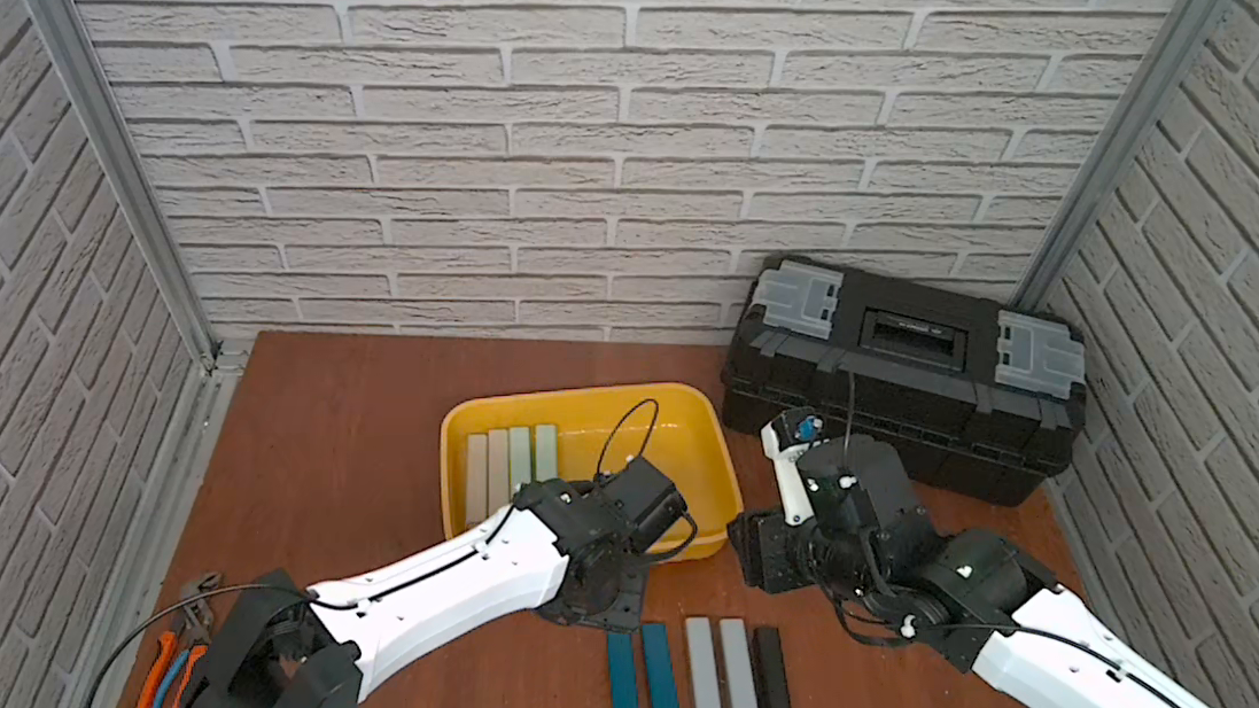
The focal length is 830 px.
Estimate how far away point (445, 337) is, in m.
1.25
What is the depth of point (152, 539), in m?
1.06
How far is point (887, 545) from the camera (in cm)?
56.2
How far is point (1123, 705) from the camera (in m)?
0.46
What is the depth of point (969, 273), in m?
1.16
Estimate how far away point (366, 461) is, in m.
1.11
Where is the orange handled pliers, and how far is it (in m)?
(168, 643), 0.921 m
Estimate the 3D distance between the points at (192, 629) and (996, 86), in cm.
110.5
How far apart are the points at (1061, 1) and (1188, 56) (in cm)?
15.0
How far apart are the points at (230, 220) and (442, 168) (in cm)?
30.3
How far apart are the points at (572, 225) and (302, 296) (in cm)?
40.7
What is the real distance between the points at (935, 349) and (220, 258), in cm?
94.4
